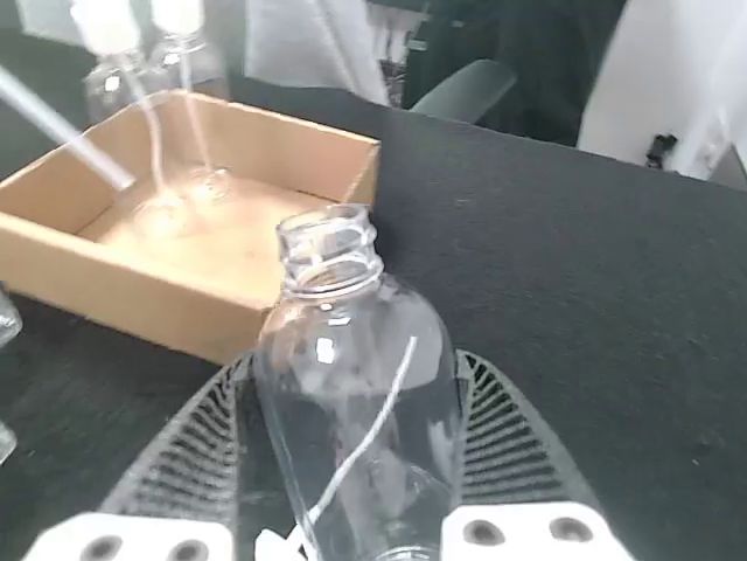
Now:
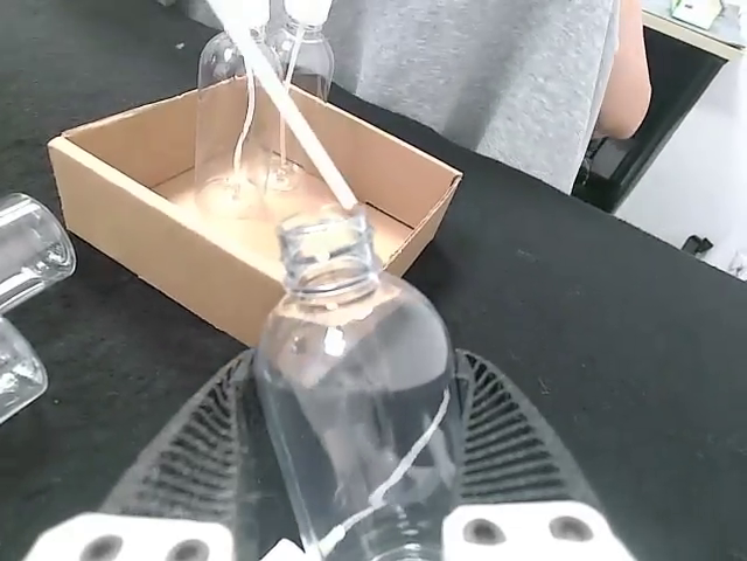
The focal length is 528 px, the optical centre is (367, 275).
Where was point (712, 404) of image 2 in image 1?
[665, 299]
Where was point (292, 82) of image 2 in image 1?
[192, 91]
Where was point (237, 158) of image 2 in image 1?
[159, 179]
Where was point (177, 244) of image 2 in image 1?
[111, 279]
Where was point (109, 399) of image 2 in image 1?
[82, 439]
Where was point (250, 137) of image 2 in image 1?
[166, 156]
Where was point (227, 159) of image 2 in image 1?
[147, 184]
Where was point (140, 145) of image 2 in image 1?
[60, 191]
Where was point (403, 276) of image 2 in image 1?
hidden
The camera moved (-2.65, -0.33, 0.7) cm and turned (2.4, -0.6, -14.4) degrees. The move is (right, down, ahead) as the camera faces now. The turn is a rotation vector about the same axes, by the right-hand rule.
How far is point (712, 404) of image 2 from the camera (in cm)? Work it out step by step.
Same point in image 1: (665, 299)
Lens distortion: small
Corrected for the turn = (665, 299) rotated by (-2.4, 0.6, 14.4) degrees = (656, 396)
Parallax in x = 656 - 712 = -56 px
Pixels from centre = 656 - 367 = 289 px
Depth = (focal length * move right - pixels from centre * move ahead) / parallax = (528 * (-2.65) - 289 * 0.7) / (-56) = (-1399.2 - 202.3) / (-56) = -1601.5 / (-56) = 28.6 cm
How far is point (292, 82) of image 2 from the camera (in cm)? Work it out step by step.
Same point in image 1: (192, 91)
Lens distortion: small
Corrected for the turn = (192, 91) rotated by (-2.4, 0.6, 14.4) degrees = (248, 80)
Parallax in x = 248 - 292 = -44 px
Pixels from centre = 248 - 367 = -119 px
Depth = (focal length * move right - pixels from centre * move ahead) / parallax = (528 * (-2.65) - (-119) * 0.7) / (-44) = (-1399.2 - (-83.3)) / (-44) = -1315.9 / (-44) = 29.9 cm
